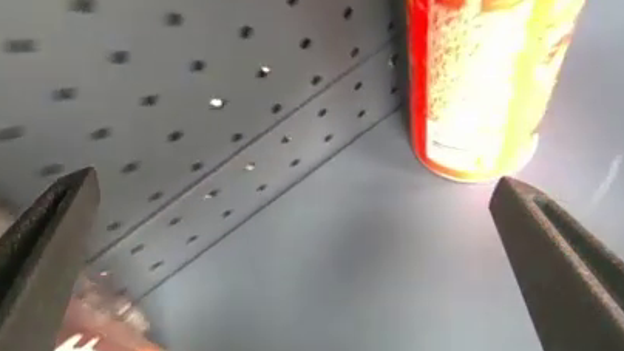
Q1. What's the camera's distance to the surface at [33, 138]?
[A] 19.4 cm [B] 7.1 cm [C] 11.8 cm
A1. [A] 19.4 cm

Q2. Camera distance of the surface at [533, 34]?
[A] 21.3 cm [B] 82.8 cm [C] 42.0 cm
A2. [A] 21.3 cm

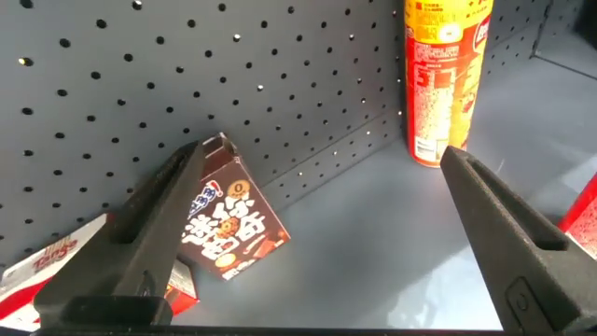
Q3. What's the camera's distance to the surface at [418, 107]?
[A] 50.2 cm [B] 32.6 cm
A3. [B] 32.6 cm

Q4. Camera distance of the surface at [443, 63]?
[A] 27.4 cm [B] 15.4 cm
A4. [A] 27.4 cm

